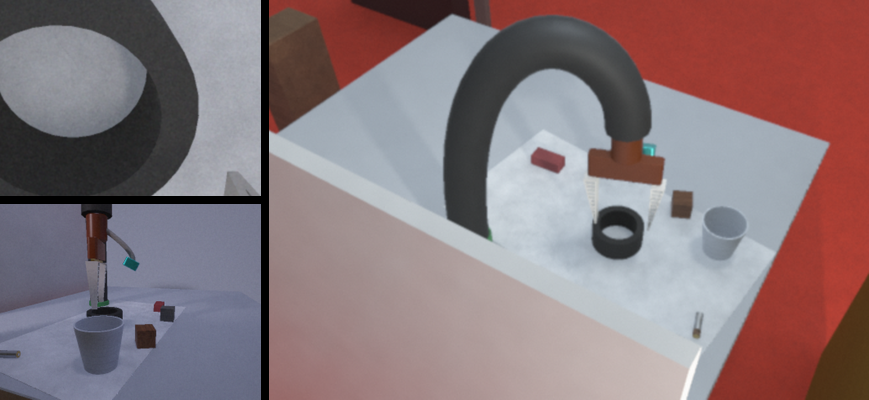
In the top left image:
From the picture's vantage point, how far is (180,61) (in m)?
0.131

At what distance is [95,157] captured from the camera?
179 mm

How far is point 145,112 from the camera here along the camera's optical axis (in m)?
0.173

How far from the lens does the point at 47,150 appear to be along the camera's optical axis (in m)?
0.183

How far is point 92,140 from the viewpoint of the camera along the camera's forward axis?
193 mm

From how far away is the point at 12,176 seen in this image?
0.155 metres

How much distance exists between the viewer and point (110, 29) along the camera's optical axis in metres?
0.124

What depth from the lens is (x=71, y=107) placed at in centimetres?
19.0

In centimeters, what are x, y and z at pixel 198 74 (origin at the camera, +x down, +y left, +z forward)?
(-1.2, -3.4, 18.7)

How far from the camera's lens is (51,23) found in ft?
0.398
